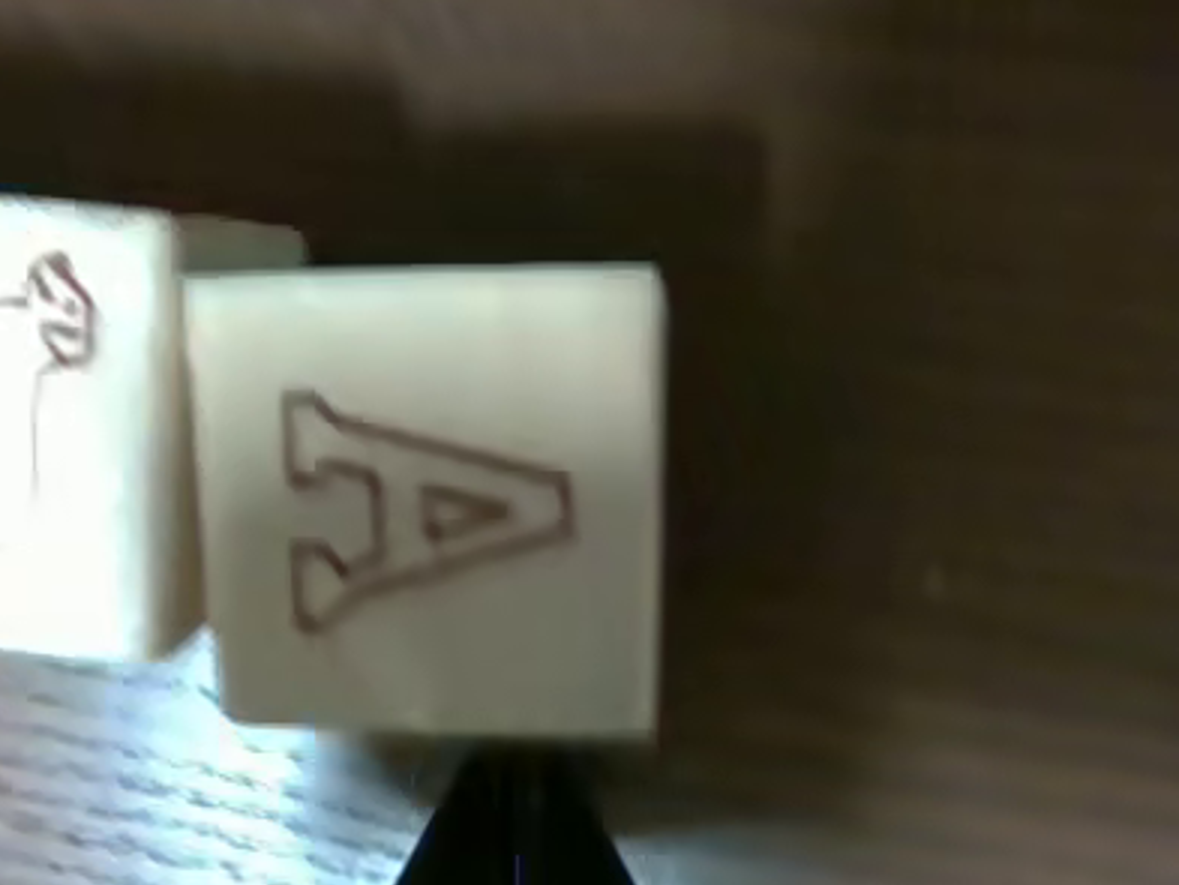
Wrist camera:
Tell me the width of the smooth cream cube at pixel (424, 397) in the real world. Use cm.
about 3 cm
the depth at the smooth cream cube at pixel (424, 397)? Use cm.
about 6 cm
